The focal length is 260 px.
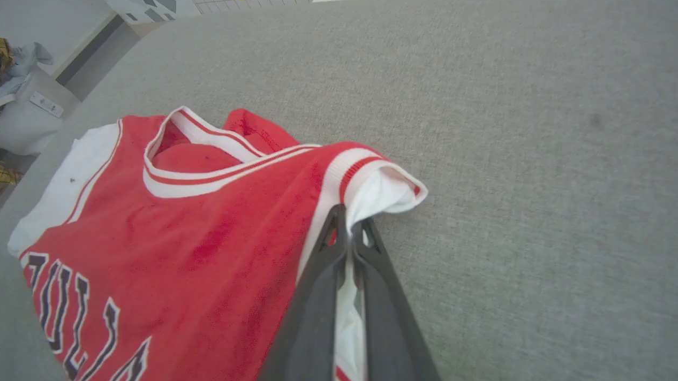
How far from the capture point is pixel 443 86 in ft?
0.586

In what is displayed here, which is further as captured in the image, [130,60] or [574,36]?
[130,60]

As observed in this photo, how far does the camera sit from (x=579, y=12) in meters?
0.187

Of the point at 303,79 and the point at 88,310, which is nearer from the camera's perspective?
the point at 88,310

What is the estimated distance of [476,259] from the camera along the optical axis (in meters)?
0.122

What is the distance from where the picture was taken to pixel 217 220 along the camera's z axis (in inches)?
5.78

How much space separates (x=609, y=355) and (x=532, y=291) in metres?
0.033

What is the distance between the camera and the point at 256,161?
0.559 ft

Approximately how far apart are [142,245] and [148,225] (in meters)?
0.016

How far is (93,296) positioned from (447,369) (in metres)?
0.190

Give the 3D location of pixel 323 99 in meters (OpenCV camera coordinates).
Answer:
(-0.012, -0.070, 0.202)

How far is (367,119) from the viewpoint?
181 mm

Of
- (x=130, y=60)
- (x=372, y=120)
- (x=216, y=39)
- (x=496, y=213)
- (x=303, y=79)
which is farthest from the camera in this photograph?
(x=130, y=60)

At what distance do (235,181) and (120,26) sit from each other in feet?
6.891

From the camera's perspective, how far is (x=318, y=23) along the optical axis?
0.874 ft

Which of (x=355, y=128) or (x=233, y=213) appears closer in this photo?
(x=233, y=213)

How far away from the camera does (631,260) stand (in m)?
0.107

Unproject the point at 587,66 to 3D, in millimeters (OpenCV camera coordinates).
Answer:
(157, -79, 159)

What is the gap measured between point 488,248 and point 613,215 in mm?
59

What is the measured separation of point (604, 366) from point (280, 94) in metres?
0.243

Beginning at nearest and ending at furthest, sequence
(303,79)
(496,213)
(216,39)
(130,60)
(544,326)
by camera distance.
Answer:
(544,326), (496,213), (303,79), (216,39), (130,60)

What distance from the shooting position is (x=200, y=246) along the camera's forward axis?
0.144 m

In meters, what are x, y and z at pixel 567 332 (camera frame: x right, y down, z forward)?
(0.092, 0.057, 0.102)
